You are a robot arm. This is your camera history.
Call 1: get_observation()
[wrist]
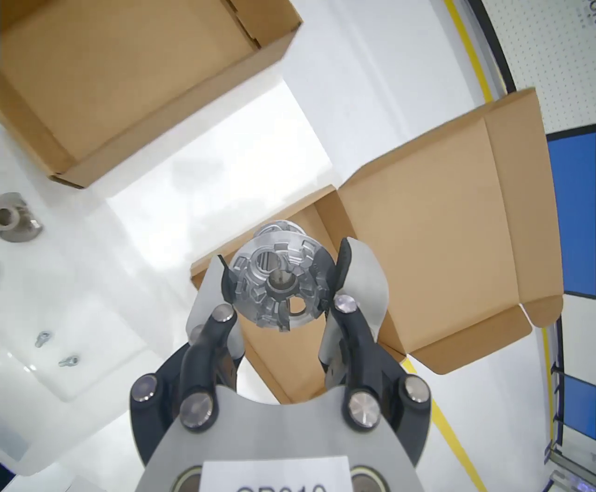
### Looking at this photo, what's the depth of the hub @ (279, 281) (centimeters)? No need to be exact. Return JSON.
{"answer_cm": 12}

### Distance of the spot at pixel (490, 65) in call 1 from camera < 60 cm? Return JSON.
{"answer": false}

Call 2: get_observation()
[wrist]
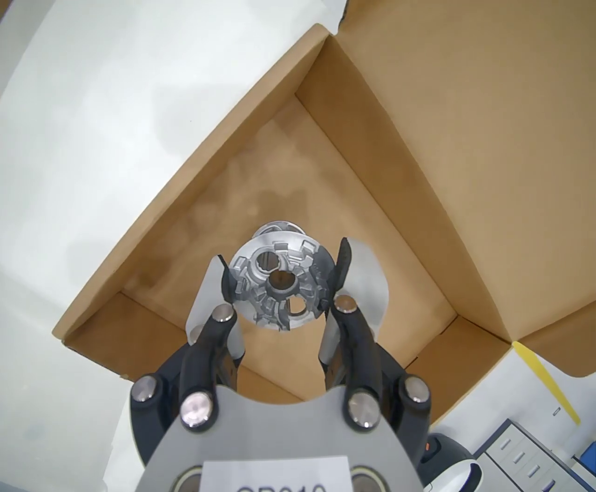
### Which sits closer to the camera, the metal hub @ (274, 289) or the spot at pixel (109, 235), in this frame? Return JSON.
{"answer": "metal hub @ (274, 289)"}

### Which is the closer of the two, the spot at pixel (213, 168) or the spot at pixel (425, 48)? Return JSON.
{"answer": "spot at pixel (425, 48)"}

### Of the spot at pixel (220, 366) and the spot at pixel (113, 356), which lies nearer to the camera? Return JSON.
{"answer": "spot at pixel (220, 366)"}

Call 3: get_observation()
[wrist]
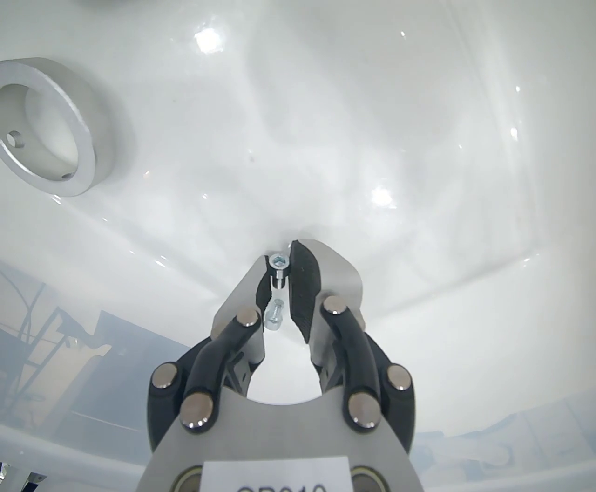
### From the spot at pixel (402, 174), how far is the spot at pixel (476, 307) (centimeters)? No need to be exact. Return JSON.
{"answer_cm": 11}

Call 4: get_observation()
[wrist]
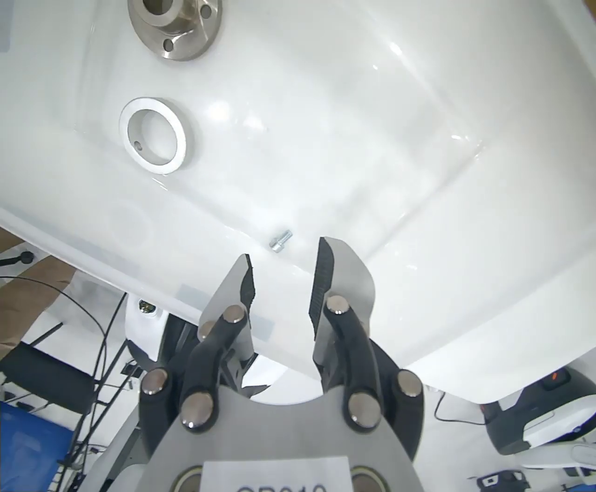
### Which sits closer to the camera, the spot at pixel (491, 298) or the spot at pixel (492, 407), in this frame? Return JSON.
{"answer": "spot at pixel (491, 298)"}

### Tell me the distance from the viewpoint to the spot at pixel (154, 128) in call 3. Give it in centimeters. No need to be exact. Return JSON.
{"answer_cm": 9}

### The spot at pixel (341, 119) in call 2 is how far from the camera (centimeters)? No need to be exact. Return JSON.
{"answer_cm": 14}

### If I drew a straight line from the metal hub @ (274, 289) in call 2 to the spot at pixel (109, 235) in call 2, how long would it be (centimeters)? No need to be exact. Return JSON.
{"answer_cm": 14}

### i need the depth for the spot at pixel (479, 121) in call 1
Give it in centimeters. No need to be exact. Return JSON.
{"answer_cm": 24}

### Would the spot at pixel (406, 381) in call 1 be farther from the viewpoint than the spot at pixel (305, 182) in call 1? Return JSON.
{"answer": false}

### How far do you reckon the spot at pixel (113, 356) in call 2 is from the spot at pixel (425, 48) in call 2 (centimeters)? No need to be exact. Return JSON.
{"answer_cm": 24}

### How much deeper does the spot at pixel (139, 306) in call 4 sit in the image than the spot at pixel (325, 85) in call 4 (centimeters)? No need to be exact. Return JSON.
{"answer_cm": 47}

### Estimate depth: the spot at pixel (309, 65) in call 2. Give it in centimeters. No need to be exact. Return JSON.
{"answer_cm": 12}

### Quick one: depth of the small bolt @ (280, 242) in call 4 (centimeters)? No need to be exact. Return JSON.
{"answer_cm": 21}

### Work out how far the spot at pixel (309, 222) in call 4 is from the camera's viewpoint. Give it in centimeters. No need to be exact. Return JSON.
{"answer_cm": 20}

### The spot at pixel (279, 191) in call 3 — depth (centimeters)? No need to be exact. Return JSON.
{"answer_cm": 10}

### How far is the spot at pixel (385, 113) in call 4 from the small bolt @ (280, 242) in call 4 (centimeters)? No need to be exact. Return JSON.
{"answer_cm": 13}

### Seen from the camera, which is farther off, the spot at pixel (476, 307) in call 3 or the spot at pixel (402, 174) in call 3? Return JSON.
{"answer": "spot at pixel (476, 307) in call 3"}

